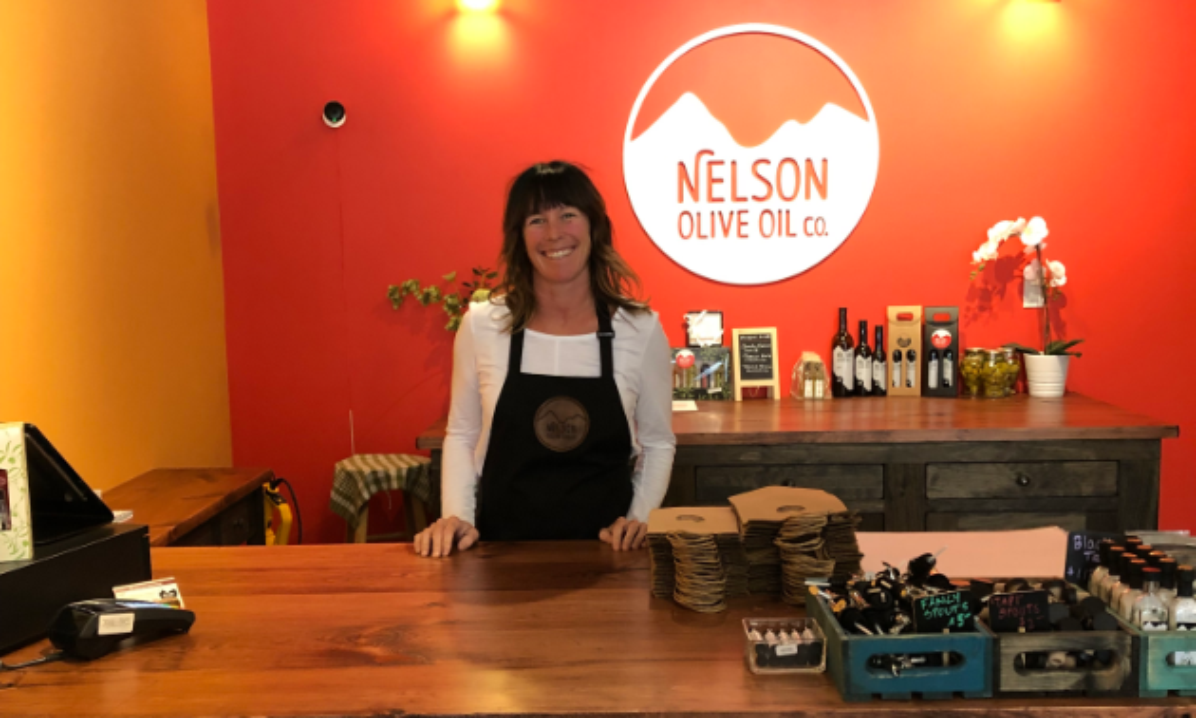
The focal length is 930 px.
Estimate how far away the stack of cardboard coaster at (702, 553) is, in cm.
155.3
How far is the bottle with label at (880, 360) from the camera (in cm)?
385.0
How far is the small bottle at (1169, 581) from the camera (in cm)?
123.4
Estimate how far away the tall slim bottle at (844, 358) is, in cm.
385.0
